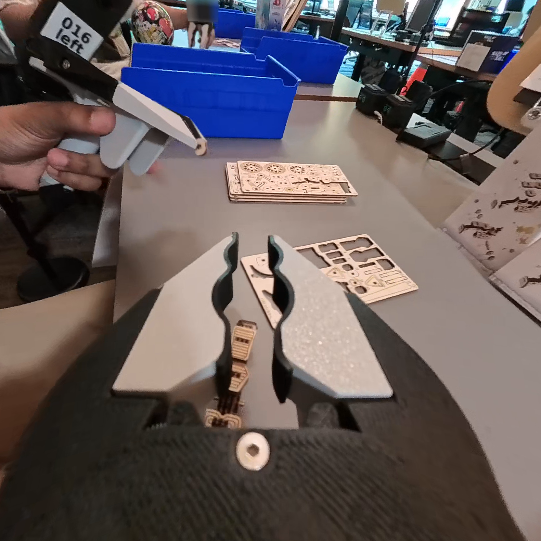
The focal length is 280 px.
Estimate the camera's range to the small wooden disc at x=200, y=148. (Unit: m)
approx. 0.197 meters
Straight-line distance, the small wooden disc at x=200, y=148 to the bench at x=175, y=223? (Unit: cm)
approx. 13.7 centimeters
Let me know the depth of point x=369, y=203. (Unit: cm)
approx. 41.0 centimeters
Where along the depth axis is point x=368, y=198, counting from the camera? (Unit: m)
approx. 0.417 meters
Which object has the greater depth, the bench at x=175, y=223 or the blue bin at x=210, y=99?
the blue bin
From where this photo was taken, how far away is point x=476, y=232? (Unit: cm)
approx. 34.6 centimeters
